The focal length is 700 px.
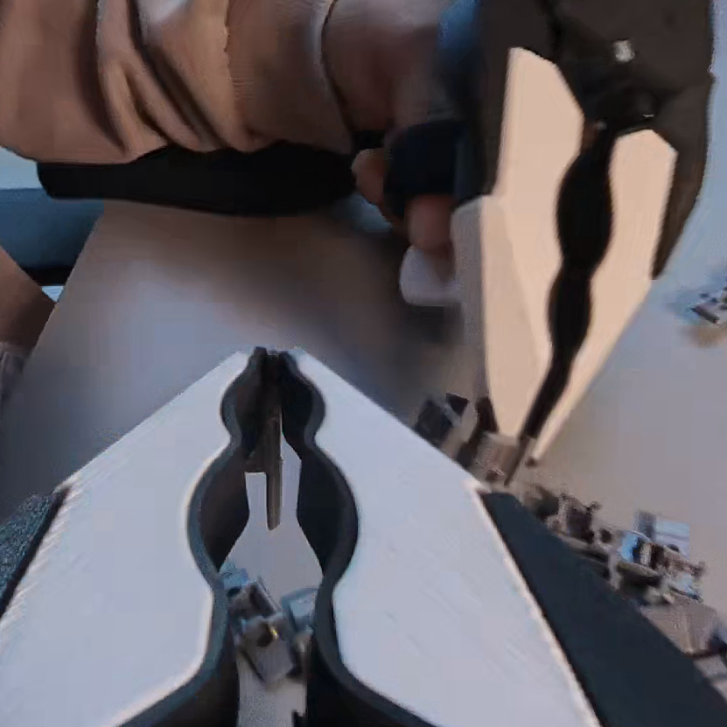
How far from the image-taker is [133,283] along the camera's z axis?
0.977 feet

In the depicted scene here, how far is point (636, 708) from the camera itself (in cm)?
6.9

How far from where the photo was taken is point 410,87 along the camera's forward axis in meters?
0.233

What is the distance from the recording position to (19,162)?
0.446 metres

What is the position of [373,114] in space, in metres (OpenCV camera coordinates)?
(0.002, -0.091, 0.274)

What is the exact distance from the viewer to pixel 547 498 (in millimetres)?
217

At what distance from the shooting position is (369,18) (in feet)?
0.840

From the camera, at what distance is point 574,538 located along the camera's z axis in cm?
20.6

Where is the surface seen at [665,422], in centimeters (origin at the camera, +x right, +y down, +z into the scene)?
(9.5, 2.0, 23.7)

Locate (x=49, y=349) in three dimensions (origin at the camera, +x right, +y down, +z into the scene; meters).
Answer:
(-0.127, -0.005, 0.272)

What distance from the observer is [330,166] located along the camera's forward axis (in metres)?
0.336

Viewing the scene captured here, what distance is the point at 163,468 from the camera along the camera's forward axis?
9.6 centimetres
